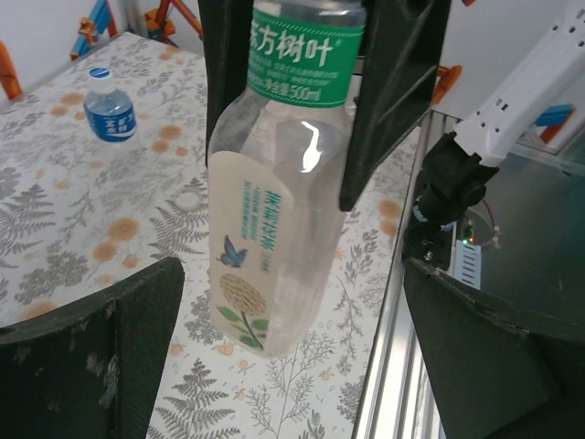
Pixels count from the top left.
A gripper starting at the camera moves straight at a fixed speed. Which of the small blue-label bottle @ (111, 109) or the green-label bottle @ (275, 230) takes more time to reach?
The small blue-label bottle
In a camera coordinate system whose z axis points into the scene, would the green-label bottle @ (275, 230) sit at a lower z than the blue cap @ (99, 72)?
Yes
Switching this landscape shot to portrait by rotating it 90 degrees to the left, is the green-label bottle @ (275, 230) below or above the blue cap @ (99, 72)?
Above
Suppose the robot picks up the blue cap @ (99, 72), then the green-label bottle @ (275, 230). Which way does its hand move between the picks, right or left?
Right
